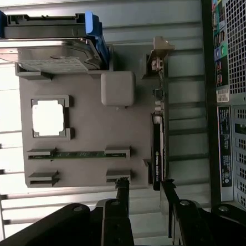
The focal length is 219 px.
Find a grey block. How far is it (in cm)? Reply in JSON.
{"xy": [117, 87], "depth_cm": 18.3}
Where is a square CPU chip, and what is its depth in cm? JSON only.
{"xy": [48, 118], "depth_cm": 30.6}
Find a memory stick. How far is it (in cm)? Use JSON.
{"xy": [78, 154], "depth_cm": 31.2}
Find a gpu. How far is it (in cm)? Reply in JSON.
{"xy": [157, 145], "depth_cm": 25.4}
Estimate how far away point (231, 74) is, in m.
0.27
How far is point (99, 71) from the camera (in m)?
0.28
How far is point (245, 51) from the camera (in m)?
0.23
